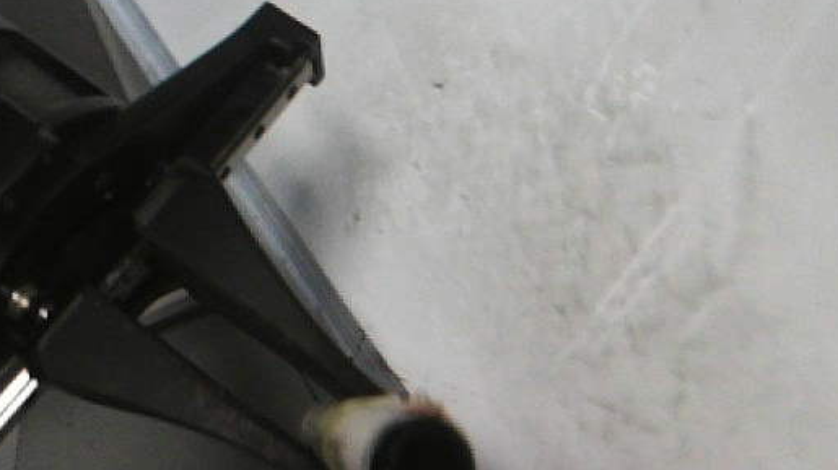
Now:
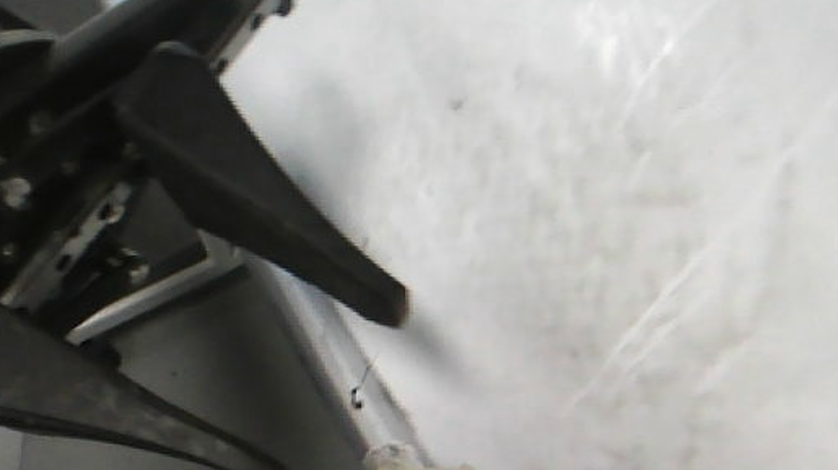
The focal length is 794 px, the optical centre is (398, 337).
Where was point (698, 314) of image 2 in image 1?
[677, 263]
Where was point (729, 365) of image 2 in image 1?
[708, 309]
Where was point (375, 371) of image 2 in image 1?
[368, 341]
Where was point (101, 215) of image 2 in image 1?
moved
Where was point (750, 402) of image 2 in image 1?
[730, 342]
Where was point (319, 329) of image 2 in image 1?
[315, 303]
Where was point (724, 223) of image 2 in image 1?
[698, 175]
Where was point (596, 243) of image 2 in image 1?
[578, 204]
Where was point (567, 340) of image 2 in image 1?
[554, 299]
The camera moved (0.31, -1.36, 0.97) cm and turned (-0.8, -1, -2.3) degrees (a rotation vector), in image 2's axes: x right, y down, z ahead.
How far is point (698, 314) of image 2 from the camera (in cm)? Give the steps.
Same point in image 1: (677, 263)
Lens distortion: small
With the camera's turn undone = (677, 263) rotated by (0.8, 1, 2.3) degrees = (696, 263)
Disparity in y = 263 - 314 = -51 px
Pixels from centre = 263 - 337 = -74 px
Depth = (focal length * move down - pixels from centre * move ahead) / disparity = (794 * (-1.36) - (-74) * 0.97) / (-51) = (-1079.84 - (-71.78)) / (-51) = -1008.06 / (-51) = 19.8 cm
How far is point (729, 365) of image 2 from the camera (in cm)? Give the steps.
Same point in image 1: (708, 309)
Lens distortion: small
With the camera's turn undone = (708, 309) rotated by (0.8, 1, 2.3) degrees = (725, 311)
Disparity in y = 311 - 365 = -54 px
Pixels from centre = 311 - 337 = -26 px
Depth = (focal length * move down - pixels from centre * move ahead) / disparity = (794 * (-1.36) - (-26) * 0.97) / (-54) = (-1079.84 - (-25.22)) / (-54) = -1054.62 / (-54) = 19.5 cm
